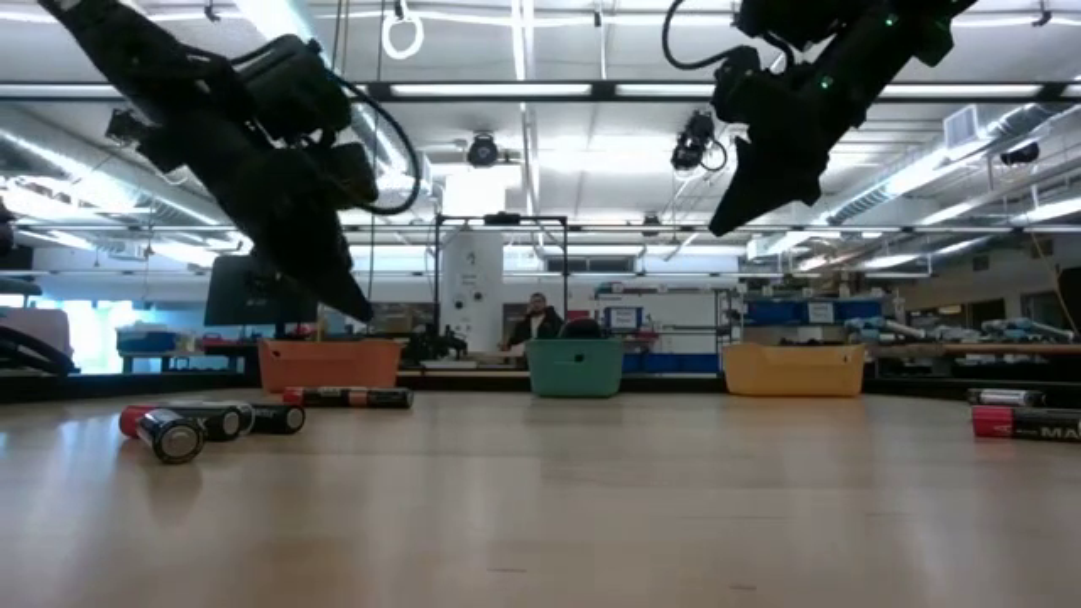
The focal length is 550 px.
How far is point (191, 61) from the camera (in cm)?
40.7
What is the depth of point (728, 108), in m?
0.408
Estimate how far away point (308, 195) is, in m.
0.414
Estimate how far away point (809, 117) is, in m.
0.369
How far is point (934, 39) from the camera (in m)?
0.408
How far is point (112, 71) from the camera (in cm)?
39.8
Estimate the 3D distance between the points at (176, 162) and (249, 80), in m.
0.089
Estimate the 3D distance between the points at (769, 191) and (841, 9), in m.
0.153
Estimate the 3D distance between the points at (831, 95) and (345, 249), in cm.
39.9
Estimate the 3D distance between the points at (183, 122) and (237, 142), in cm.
4.2
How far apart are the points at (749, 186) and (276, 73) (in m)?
0.391
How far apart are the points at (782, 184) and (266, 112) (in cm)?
40.7
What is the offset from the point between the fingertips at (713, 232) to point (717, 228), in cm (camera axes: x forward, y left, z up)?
-0.7, -0.1, 0.2
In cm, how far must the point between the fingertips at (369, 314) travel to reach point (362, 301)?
1.2
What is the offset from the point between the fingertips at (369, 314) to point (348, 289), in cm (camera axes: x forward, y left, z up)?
-0.9, 1.3, 1.9
